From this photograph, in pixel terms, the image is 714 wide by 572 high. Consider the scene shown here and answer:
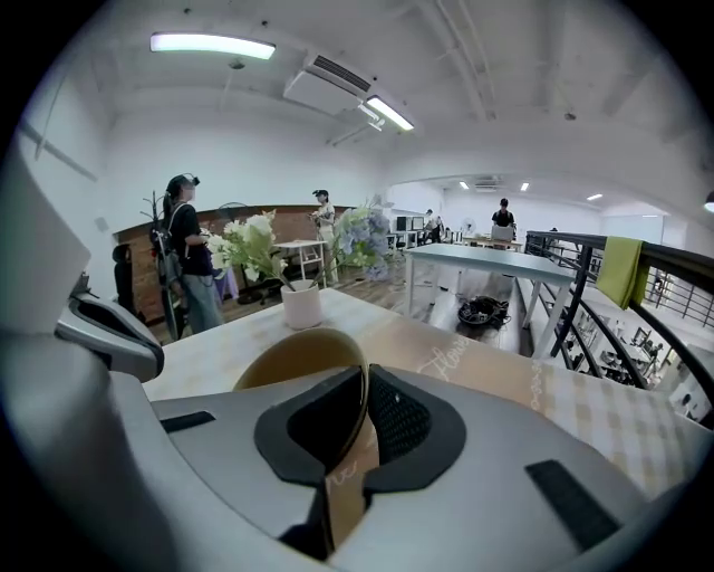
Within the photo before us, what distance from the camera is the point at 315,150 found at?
265.0 cm

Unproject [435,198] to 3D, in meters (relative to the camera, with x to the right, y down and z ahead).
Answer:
(2.329, -2.866, 4.951)

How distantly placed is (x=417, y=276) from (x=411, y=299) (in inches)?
71.91

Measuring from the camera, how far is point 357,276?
3.30 metres

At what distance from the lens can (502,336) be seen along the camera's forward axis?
4.172 ft

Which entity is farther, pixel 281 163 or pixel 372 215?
pixel 281 163

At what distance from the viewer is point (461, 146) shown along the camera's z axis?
2623mm

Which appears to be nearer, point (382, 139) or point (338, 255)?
point (338, 255)

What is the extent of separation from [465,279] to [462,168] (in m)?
2.36

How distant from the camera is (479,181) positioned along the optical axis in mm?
3910

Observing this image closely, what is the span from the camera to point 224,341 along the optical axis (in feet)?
0.97

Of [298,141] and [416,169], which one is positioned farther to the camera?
[416,169]

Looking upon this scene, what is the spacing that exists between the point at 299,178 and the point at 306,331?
3370 millimetres

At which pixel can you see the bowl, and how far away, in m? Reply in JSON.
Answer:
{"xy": [291, 361], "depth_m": 0.140}

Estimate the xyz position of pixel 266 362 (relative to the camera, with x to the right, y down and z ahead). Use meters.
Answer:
(-0.090, 0.070, 0.134)

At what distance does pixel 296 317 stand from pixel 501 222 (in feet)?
13.07

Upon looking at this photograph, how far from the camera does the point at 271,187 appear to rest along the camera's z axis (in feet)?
7.68

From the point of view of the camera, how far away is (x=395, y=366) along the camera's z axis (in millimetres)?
247
